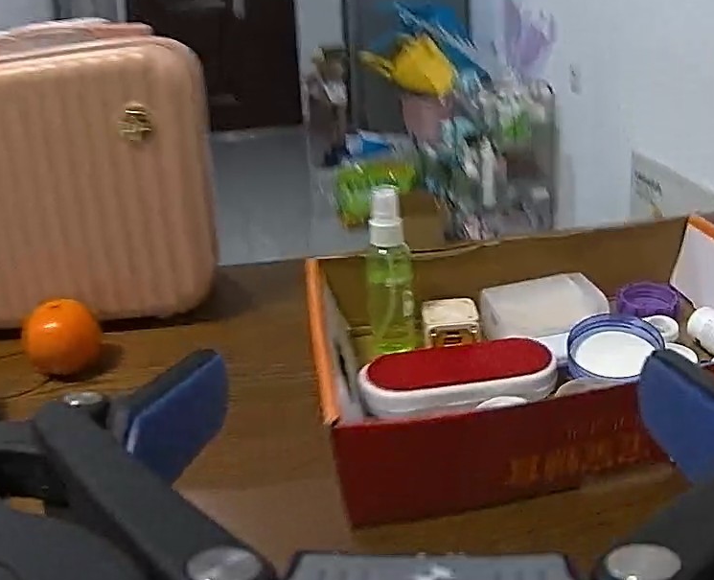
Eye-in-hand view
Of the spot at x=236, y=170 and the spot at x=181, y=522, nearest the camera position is the spot at x=181, y=522.
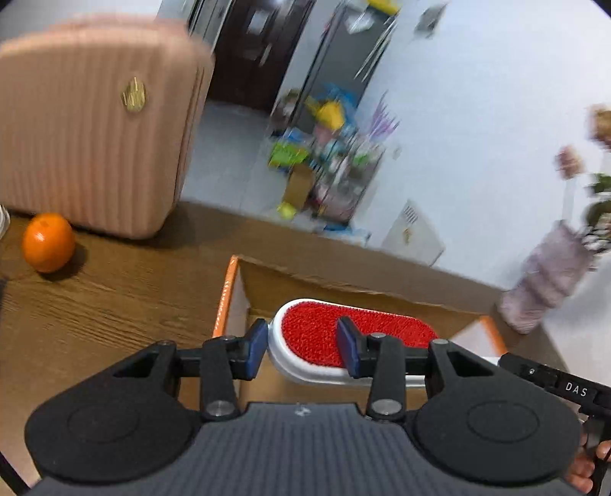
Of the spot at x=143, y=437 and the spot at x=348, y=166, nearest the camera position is the spot at x=143, y=437.
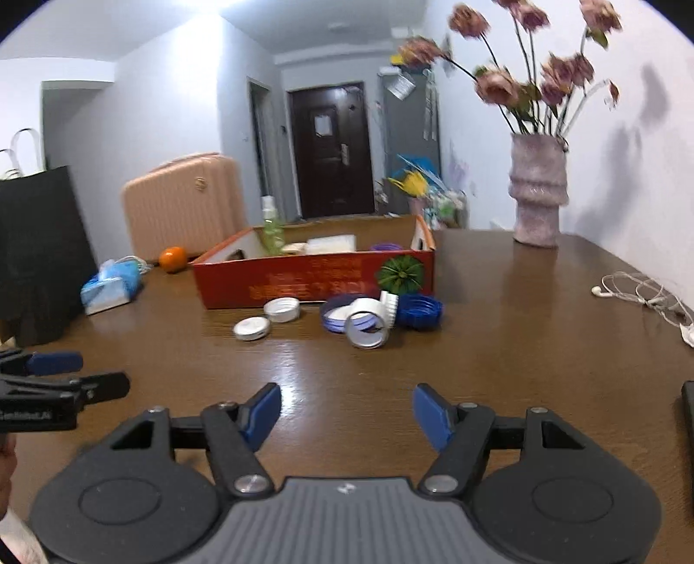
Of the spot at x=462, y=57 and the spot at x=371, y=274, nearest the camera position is the spot at x=371, y=274.
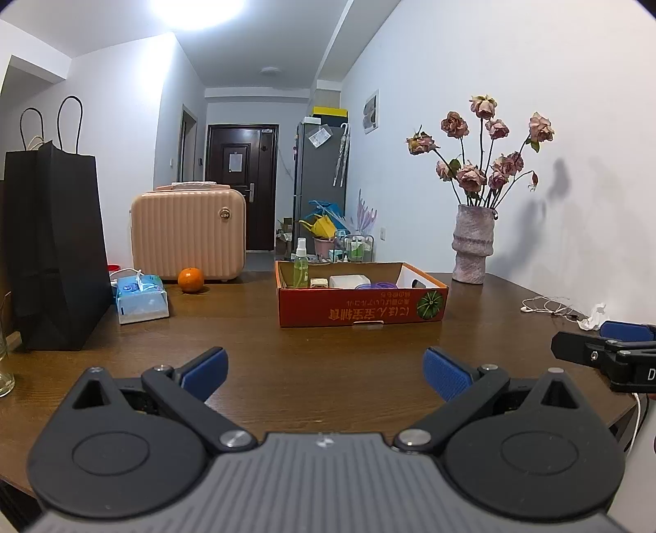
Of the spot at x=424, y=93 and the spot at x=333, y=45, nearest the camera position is the spot at x=424, y=93.
